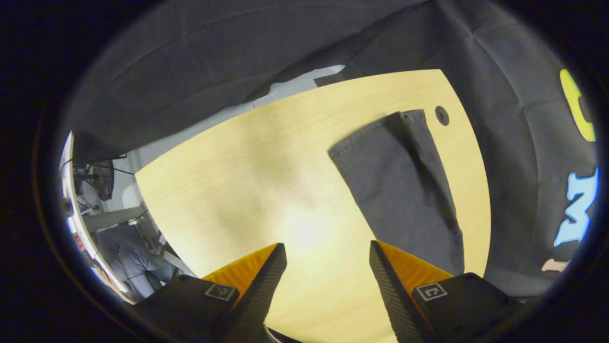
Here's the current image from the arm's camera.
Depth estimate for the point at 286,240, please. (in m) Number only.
0.296

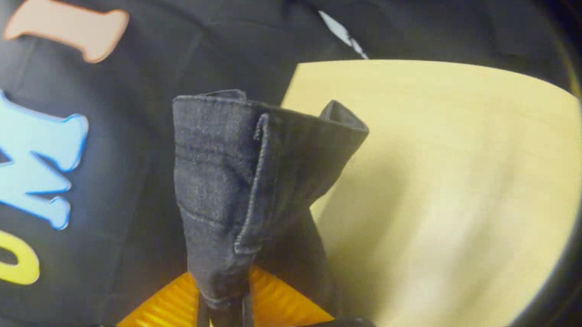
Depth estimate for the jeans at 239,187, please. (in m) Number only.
0.070

